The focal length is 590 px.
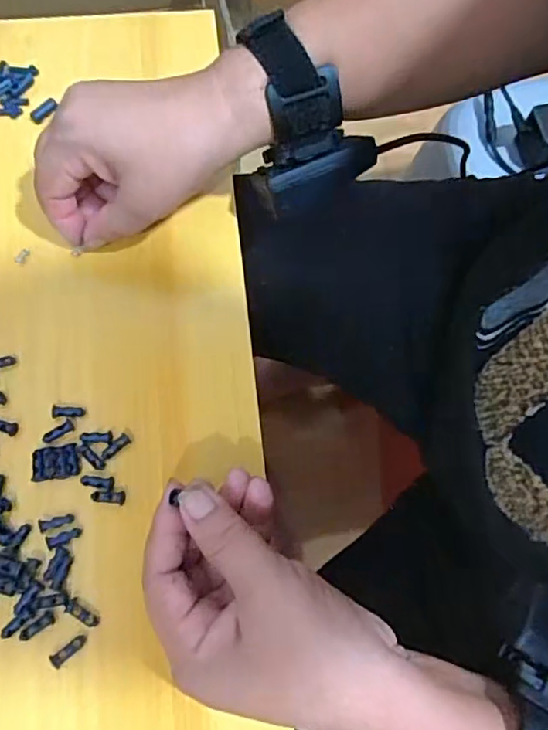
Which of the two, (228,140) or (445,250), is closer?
(228,140)

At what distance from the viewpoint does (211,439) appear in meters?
0.32

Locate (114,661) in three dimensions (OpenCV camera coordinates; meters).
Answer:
(-0.075, 0.139, 0.278)

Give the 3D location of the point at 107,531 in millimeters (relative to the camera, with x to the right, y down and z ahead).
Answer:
(-84, 83, 297)

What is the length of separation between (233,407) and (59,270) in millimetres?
133

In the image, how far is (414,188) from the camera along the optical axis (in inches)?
18.28

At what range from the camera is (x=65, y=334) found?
1.098 ft

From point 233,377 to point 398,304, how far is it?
19.0 cm

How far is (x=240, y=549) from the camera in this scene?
244mm

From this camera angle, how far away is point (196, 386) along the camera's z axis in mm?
331

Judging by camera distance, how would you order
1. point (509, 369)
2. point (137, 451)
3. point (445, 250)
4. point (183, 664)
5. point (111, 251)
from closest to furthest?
point (183, 664), point (509, 369), point (137, 451), point (111, 251), point (445, 250)

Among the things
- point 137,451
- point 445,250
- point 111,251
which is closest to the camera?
point 137,451

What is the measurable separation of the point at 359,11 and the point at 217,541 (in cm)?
25.1

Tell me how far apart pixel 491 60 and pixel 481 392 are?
0.555 ft

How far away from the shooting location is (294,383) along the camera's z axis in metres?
0.47

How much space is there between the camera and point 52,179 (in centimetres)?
30.5

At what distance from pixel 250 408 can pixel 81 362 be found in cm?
9.7

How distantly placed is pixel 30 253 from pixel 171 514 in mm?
186

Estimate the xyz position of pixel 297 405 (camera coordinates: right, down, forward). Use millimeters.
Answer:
(18, 32, 471)

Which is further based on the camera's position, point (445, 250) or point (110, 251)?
point (445, 250)

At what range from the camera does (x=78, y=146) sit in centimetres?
28.6

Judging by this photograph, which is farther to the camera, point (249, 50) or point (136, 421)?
point (136, 421)

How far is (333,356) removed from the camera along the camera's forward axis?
0.47m
